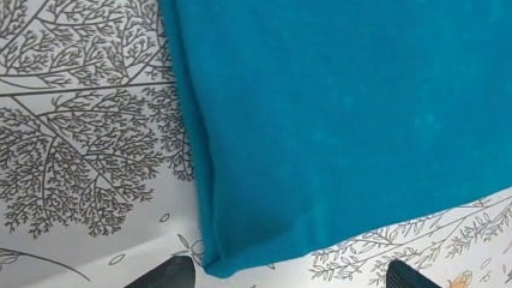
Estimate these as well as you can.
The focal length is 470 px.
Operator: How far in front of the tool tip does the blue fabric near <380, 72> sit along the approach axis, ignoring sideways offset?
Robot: Looks like 5.2 centimetres.
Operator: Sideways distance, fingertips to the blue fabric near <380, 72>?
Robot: Looks like 3.1 centimetres right.
